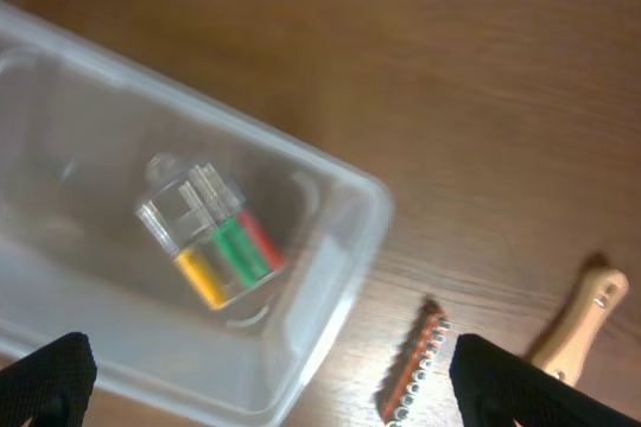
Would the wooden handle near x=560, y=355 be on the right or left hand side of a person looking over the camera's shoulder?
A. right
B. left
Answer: A
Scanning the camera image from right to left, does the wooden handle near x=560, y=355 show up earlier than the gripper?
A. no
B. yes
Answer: B
